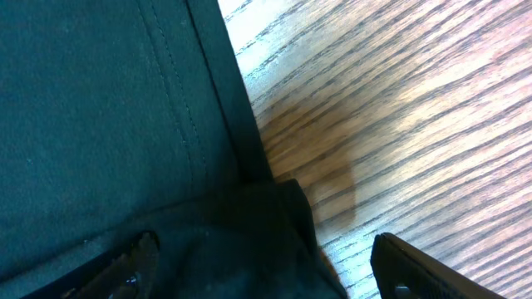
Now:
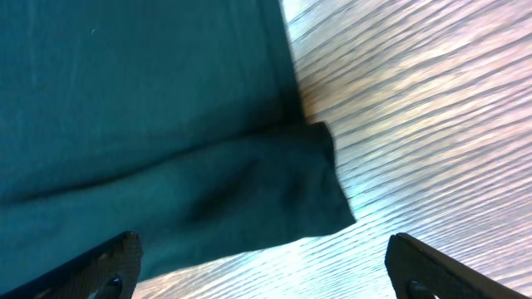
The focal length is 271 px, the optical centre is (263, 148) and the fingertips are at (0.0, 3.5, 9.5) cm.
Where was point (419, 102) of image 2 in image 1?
[430, 147]
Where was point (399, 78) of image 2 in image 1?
[399, 116]
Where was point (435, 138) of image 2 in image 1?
[459, 195]
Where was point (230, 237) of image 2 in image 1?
out of view
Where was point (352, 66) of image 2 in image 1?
[332, 104]
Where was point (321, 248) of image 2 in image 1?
out of view
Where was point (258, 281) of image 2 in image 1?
out of view
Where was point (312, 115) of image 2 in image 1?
[283, 175]
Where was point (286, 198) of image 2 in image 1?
[251, 291]
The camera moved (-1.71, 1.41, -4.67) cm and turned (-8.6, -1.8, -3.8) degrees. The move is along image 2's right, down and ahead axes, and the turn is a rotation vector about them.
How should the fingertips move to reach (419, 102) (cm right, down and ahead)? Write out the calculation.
Match in image 1: (430, 147)
Lens distortion: small
With the camera's turn undone = (430, 147) rotated by (8.6, 1.8, 3.8) degrees = (445, 117)
Shift in x = 445 - 419 = 26 px
Pixels from centre = 445 - 263 = 182 px
Depth = (focal length * move right - pixels from centre * move ahead) / shift = (271 * (-1.71) - 182 * (-4.67)) / 26 = (-463.41 - (-849.94)) / 26 = 386.53 / 26 = 14.9 cm
Right of the camera = (x - centre x) * depth / focal length = (419 - 263) * 14.9 / 271 = 8.6 cm
Down from the camera = (y - centre y) * depth / focal length = (102 - 148) * 14.9 / 271 = -2.5 cm
From the fingertips = (right, down, depth) - fingertips = (8.6, -2.5, 14.9) - (0.0, 3.5, 9.5) = (8.6, -6.0, 5.4) cm
If I closed now, would that point be between the fingertips? no
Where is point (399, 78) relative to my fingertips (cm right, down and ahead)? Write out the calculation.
Match in image 1: (399, 116)
Lens distortion: small
With the camera's turn undone = (399, 116) rotated by (8.6, 1.8, 3.8) degrees = (417, 83)
Shift in x = 417 - 399 = 18 px
Pixels from centre = 417 - 263 = 154 px
Depth = (focal length * move right - pixels from centre * move ahead) / shift = (271 * (-1.71) - 154 * (-4.67)) / 18 = (-463.41 - (-719.18)) / 18 = 255.77 / 18 = 14.2 cm
Right of the camera = (x - centre x) * depth / focal length = (399 - 263) * 14.2 / 271 = 7.1 cm
Down from the camera = (y - centre y) * depth / focal length = (78 - 148) * 14.2 / 271 = -3.7 cm
From the fingertips = (right, down, depth) - fingertips = (7.1, -3.7, 14.2) - (0.0, 3.5, 9.5) = (7.1, -7.2, 4.7) cm
If I closed now, would that point be between the fingertips? no
